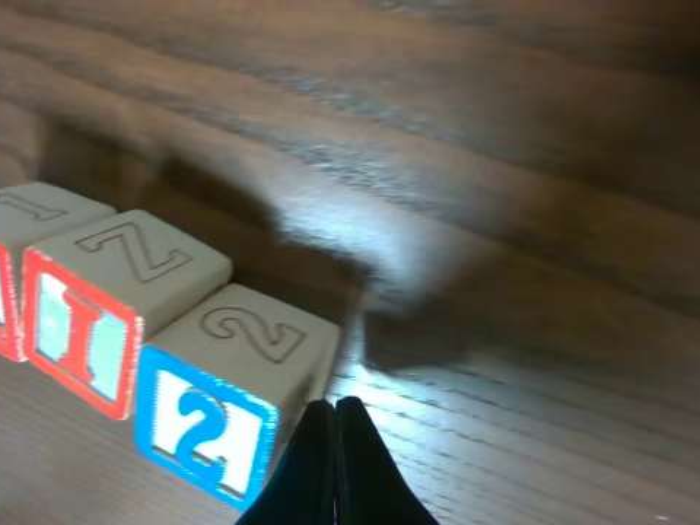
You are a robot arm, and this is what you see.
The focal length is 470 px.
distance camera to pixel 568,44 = 0.074 m.
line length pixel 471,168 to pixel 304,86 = 0.035 m.
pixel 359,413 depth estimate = 0.086 m.
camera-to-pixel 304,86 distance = 0.090 m.
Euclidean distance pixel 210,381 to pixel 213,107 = 0.056 m.
